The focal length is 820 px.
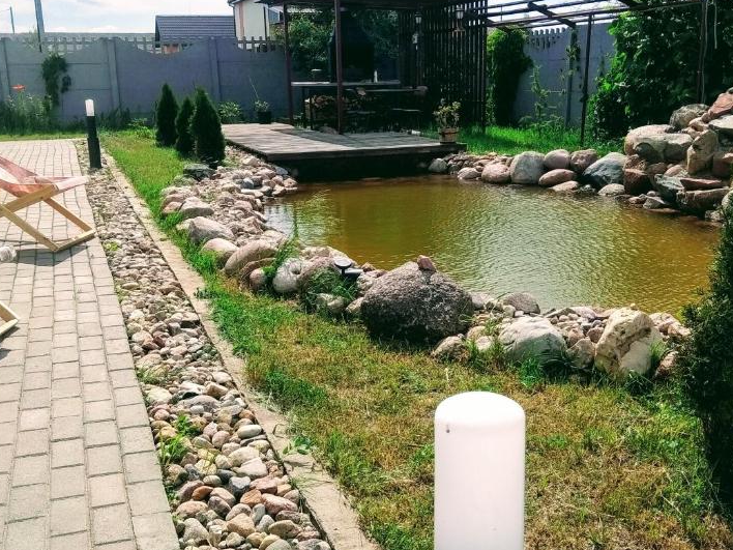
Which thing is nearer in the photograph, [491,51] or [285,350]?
[285,350]

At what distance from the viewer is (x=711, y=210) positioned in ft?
27.8

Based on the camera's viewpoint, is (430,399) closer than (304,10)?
Yes

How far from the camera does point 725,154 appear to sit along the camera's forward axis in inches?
357

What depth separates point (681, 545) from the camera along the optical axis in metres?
2.43

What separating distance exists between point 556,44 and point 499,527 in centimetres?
1436

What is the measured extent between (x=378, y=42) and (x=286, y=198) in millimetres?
12172

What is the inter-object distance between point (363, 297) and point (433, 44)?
1212cm

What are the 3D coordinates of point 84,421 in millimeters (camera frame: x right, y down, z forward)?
(-1141, 591, 3328)

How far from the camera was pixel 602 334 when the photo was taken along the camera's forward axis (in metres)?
3.89

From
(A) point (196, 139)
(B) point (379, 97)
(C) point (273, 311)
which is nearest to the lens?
(C) point (273, 311)

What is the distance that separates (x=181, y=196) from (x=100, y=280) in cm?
275

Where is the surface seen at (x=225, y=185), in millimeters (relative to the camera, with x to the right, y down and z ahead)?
(-1599, -1005, 9365)

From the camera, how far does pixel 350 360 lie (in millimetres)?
3972

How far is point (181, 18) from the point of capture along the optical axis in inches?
1436

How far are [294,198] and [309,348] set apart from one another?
20.7ft

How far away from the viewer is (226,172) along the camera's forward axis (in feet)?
34.4

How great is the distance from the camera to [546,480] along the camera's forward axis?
111 inches

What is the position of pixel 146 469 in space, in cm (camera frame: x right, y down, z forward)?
(-78, 69, 291)

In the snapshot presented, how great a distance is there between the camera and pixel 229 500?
108 inches

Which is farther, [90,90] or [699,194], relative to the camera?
[90,90]

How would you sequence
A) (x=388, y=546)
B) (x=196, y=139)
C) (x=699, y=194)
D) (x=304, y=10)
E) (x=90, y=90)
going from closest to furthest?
(x=388, y=546)
(x=699, y=194)
(x=196, y=139)
(x=90, y=90)
(x=304, y=10)

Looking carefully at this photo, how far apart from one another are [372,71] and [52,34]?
1508cm
